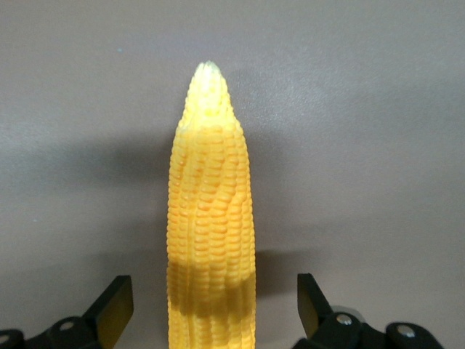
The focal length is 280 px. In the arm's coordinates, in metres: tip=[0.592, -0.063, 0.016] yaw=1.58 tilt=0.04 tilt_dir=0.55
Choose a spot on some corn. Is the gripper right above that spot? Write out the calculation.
Corn: pixel (211, 236)
Going straight down, the gripper lands at: (215, 278)
Offset right in the picture ~ -0.002 m
Offset up in the picture ~ 0.033 m
Picture right, in the arm's axes = (cos(yaw), sin(yaw)) = (cos(1.58), sin(1.58)) = (-0.009, 1.000)
Picture up, in the arm's axes = (-sin(yaw), cos(yaw)) = (-1.000, -0.009)
Move = offset right * picture right + offset up * picture up = -0.002 * (-0.009, 1.000) + 0.033 * (-1.000, -0.009) = (-0.033, -0.002) m
Target = tip + move = (0.592, -0.063) + (-0.033, -0.002) = (0.559, -0.065) m
Distance to move = sqrt((-0.033)**2 + (-0.002)**2) = 0.033 m
Lined up (within 0.02 m)? 0.033 >= 0.02, so no
